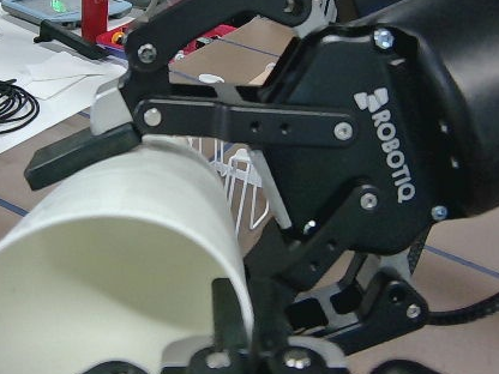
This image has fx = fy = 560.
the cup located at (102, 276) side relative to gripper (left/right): left
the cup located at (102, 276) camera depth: 20.0 cm
